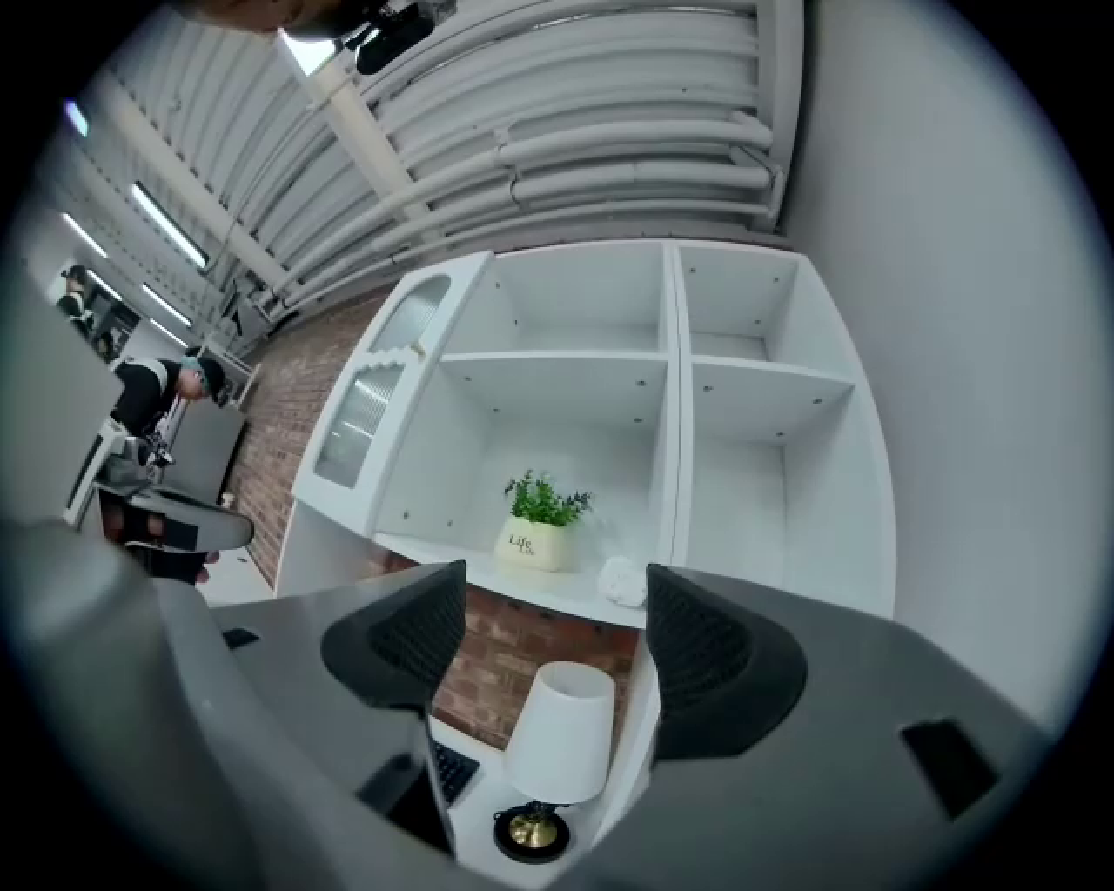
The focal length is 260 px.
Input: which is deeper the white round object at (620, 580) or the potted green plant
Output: The potted green plant.
